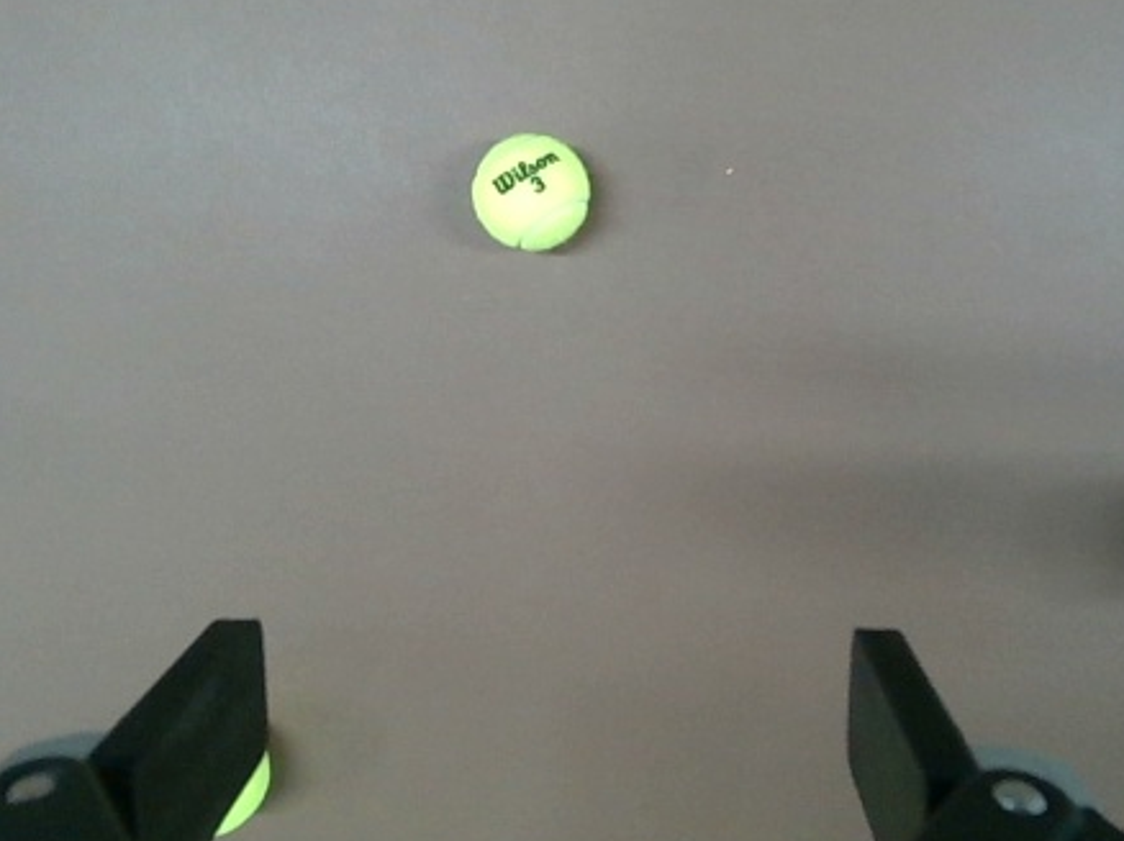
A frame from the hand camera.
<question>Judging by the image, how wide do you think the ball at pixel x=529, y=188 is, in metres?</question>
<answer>roughly 0.067 metres</answer>
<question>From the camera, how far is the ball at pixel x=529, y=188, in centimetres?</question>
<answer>About 56.5 centimetres from the camera.</answer>
